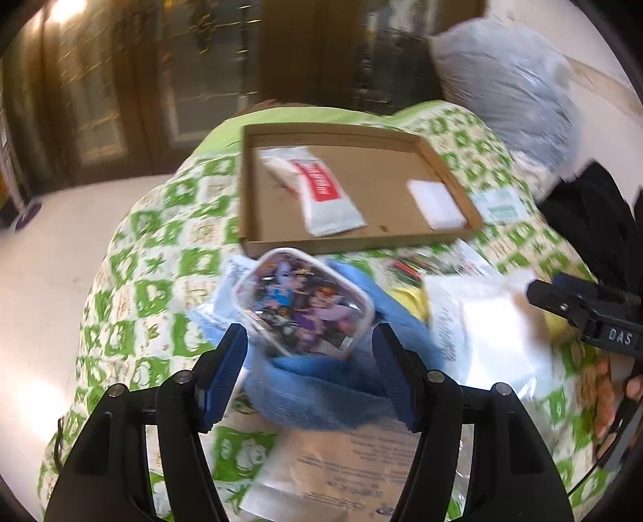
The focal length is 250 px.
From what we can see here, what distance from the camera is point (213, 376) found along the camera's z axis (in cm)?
7.4

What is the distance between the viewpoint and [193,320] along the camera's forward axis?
0.599ft

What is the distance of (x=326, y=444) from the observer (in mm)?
121

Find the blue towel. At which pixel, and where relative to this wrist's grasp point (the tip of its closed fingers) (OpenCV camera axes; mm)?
(322, 386), offset (7, 32, -7)

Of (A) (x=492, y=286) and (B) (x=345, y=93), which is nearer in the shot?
(A) (x=492, y=286)

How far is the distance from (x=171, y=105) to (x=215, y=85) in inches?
10.13

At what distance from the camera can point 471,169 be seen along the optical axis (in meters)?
0.343

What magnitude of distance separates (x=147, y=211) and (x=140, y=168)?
50.57 inches

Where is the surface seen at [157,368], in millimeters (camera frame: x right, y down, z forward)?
(-123, 85, 160)

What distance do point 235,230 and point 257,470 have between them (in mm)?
219

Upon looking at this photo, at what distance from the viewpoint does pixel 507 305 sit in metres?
0.151

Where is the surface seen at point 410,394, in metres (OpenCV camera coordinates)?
(0.032, 0.042, 0.066)

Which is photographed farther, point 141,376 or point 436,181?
point 436,181

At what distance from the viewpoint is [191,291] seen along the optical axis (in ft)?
0.664

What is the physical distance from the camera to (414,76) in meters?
0.804

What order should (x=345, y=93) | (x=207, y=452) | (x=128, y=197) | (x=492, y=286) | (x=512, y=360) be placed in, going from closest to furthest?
(x=207, y=452) < (x=512, y=360) < (x=492, y=286) < (x=345, y=93) < (x=128, y=197)

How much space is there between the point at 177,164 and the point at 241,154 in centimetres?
117.2

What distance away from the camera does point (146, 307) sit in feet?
0.619
